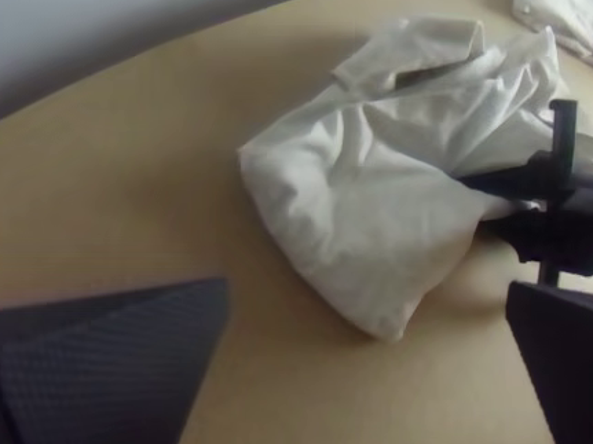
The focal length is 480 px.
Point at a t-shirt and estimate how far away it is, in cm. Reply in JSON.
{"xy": [373, 178], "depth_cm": 35.6}
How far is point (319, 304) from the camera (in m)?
0.328
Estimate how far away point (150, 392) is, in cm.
7.0
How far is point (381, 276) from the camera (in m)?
0.331
